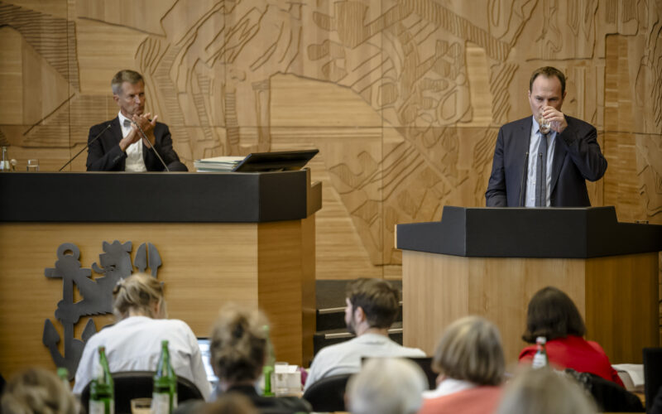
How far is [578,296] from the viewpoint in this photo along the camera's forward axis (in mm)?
8211

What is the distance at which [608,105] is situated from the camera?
15203mm

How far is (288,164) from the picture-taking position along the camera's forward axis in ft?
32.4

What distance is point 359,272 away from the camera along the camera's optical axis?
1523cm

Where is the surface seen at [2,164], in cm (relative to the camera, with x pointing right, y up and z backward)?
(-188, 24, -976)

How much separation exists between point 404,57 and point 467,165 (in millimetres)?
1123

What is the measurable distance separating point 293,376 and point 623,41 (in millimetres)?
9080

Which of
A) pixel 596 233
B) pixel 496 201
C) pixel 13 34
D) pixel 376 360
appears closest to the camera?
pixel 376 360

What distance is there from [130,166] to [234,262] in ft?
5.51

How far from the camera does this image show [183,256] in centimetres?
908

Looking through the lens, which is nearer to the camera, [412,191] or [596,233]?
[596,233]

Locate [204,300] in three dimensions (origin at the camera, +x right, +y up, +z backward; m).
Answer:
(-0.67, -0.50, -9.13)

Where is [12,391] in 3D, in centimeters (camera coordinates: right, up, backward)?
(-72, -42, -389)

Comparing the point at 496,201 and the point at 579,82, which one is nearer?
the point at 496,201

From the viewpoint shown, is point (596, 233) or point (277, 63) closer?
point (596, 233)

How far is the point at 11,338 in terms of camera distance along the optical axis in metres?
9.08

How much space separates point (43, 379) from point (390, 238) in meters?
11.4

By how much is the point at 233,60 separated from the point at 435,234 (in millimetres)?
6482

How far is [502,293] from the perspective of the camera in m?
8.34

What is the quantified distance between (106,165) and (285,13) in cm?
539

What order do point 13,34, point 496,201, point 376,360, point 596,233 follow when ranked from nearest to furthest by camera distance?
point 376,360 → point 596,233 → point 496,201 → point 13,34

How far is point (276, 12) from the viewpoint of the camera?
14891mm

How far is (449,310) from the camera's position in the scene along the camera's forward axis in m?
8.60
